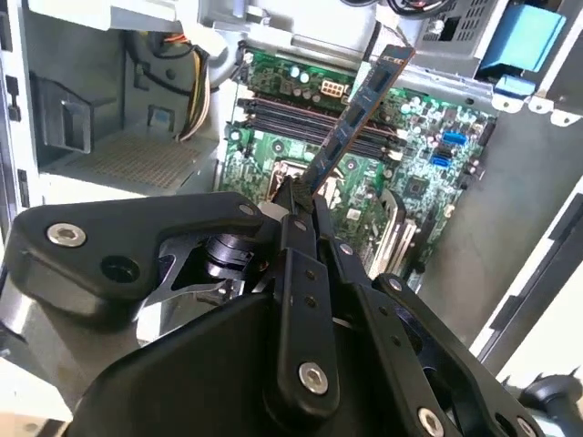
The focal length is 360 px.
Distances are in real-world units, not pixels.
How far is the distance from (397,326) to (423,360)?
0.020 meters

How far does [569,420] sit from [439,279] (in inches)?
12.50

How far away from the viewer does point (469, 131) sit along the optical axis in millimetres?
341

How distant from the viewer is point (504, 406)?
81 millimetres

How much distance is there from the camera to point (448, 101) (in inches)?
13.23

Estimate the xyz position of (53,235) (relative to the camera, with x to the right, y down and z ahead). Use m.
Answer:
(-0.044, 0.003, 0.067)

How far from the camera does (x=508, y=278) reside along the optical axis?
28.1 centimetres

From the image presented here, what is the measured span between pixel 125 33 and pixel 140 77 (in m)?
0.039

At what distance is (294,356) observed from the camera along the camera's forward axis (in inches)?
2.55

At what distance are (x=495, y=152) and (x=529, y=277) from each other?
14.4 centimetres

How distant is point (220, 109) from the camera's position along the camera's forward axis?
353mm

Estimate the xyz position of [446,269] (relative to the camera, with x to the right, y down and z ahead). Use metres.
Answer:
(0.163, 0.054, 0.373)

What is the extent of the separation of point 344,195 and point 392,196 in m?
0.061

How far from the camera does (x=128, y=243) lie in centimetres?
7.4

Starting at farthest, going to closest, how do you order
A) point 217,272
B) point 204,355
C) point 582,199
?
1. point 582,199
2. point 217,272
3. point 204,355

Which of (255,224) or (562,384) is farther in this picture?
(562,384)

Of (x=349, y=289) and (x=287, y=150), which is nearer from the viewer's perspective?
(x=349, y=289)

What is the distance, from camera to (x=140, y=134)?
338 mm

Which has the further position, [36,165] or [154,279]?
[36,165]

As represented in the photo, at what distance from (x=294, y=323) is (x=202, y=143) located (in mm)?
303

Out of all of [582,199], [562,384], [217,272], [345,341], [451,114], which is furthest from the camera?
[562,384]

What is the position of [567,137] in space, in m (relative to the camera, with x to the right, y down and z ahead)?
(0.197, -0.057, 0.254)

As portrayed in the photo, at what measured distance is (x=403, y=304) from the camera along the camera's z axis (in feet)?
0.351
